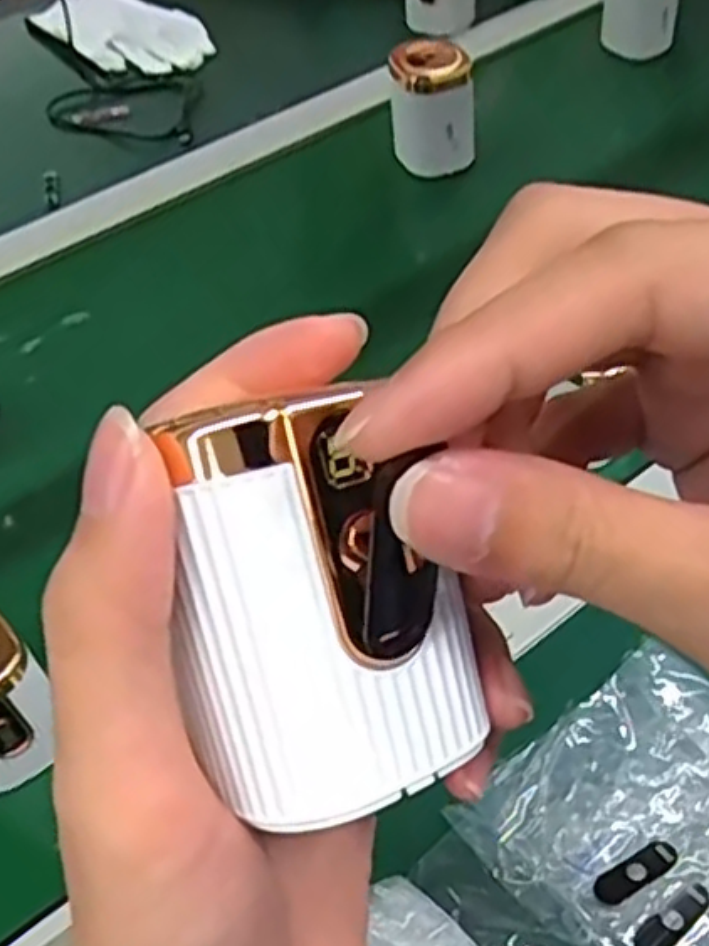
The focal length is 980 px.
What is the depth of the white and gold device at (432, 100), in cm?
72.4
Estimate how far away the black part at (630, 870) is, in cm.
41.7
